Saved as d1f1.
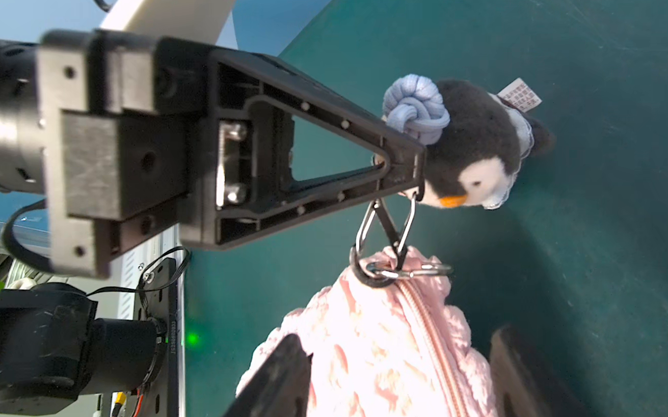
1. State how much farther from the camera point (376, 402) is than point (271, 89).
Around 7.1 centimeters deeper.
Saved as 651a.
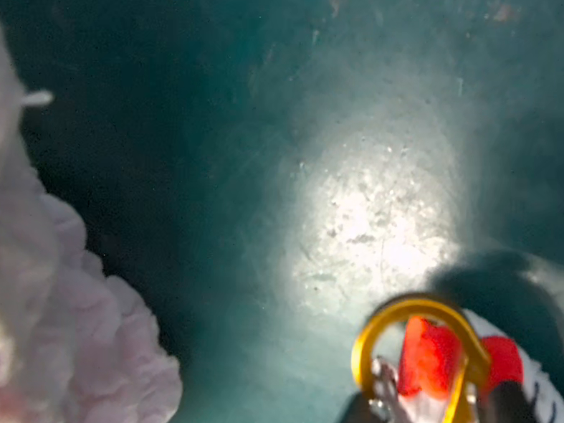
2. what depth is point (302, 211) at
Estimated at 14.3 centimeters.
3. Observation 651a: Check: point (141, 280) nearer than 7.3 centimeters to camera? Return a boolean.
False
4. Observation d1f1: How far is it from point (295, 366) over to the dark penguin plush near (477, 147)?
About 11.4 centimeters, straight-line.
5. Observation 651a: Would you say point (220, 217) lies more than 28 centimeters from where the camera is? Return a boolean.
False
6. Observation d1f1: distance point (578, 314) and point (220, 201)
Roughly 19.8 centimeters in a straight line.
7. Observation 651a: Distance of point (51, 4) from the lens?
It's roughly 16.0 centimeters from the lens.
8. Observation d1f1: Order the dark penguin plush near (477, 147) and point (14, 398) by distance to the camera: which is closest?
That's the dark penguin plush near (477, 147).
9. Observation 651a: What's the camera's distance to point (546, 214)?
11.0 centimeters or so.
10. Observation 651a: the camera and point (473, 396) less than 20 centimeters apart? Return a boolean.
True
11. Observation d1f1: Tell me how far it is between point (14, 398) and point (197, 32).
Around 35.5 centimeters.
